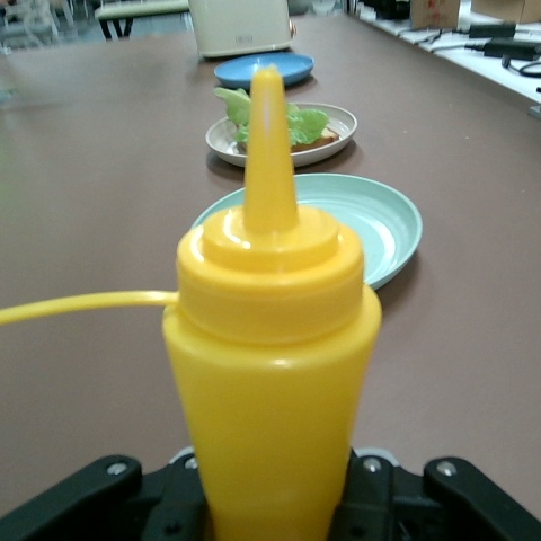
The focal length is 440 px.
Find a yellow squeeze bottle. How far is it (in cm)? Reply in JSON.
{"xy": [271, 326], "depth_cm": 7.4}
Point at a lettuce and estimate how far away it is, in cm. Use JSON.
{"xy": [307, 123], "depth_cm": 53.1}
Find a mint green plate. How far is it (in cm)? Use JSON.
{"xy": [387, 220], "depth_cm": 39.6}
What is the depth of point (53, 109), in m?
0.81
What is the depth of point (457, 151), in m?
0.54
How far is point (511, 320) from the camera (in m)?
0.30
